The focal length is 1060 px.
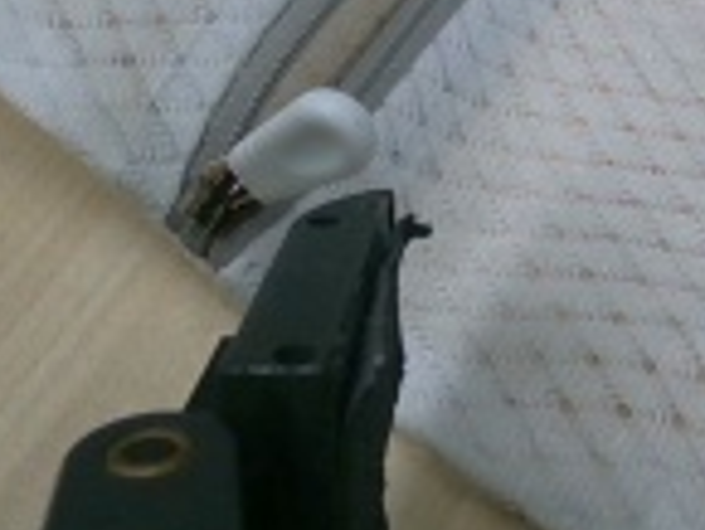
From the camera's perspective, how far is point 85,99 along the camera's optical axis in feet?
0.503

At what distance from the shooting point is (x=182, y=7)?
15.7 cm

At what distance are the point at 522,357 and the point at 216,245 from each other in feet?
0.142

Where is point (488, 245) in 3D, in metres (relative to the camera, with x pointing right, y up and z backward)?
(0.019, 0.003, -0.142)

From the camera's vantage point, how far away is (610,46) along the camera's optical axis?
15.3cm

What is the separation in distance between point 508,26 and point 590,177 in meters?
0.028

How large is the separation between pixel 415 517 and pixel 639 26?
79 millimetres

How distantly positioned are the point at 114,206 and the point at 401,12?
5.0 centimetres

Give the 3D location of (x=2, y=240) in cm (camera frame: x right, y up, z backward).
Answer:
(-4.6, 0.4, -14.9)

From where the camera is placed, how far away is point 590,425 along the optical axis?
0.431 feet

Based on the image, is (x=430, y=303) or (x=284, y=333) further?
(x=430, y=303)

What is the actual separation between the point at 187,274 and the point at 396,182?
0.031m

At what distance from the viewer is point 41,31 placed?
156mm

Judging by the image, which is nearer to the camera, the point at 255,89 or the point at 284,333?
the point at 284,333

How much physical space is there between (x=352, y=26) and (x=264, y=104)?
0.018 meters

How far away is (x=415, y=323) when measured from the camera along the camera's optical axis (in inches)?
5.47

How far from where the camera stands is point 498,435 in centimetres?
13.2

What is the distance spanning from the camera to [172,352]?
0.142m

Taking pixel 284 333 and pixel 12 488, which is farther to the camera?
pixel 12 488

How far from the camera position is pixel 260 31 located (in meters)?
0.155

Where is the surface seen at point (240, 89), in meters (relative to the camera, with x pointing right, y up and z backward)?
(-0.015, 0.025, -0.152)
